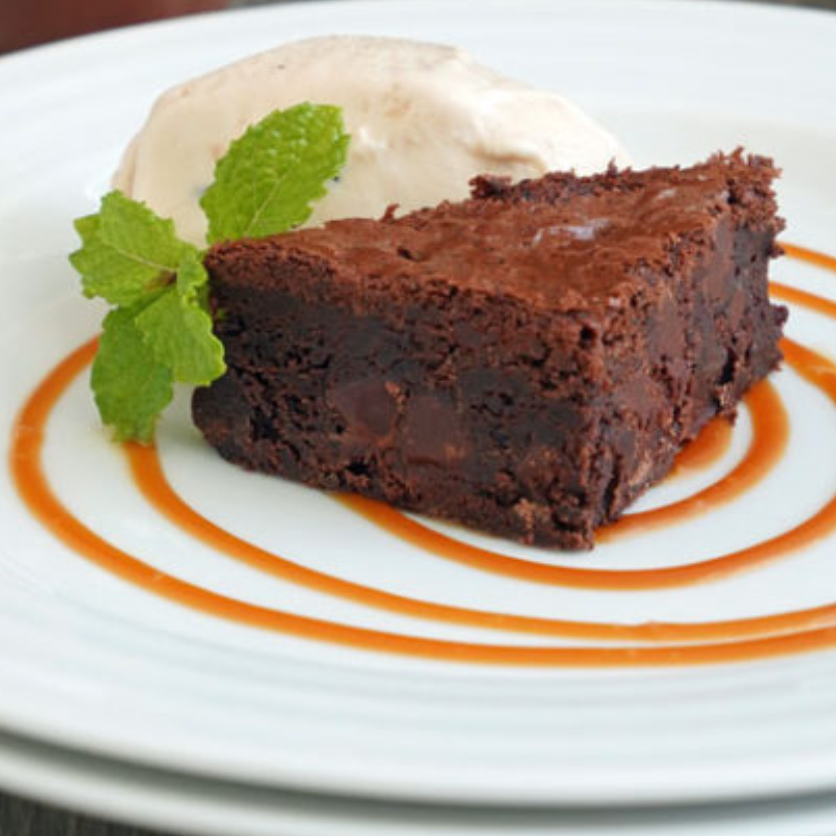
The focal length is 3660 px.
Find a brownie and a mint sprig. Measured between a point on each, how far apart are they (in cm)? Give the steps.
Brownie: at (502, 344), depth ~ 57.0 cm
Mint sprig: at (177, 271), depth ~ 59.5 cm
Offset in the image plane ~ 5.3 cm
Depth offset = 59.5 - 57.0 = 2.5 cm
Total distance = sqrt(offset in the image plane**2 + depth offset**2) = sqrt(5.3**2 + 2.5**2) = 5.9 cm
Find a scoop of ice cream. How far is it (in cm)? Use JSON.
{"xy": [381, 121], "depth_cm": 62.5}
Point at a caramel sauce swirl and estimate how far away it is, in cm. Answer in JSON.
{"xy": [520, 570], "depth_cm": 56.1}
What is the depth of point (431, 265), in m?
0.581
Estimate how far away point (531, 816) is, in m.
0.469
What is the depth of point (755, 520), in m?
0.572
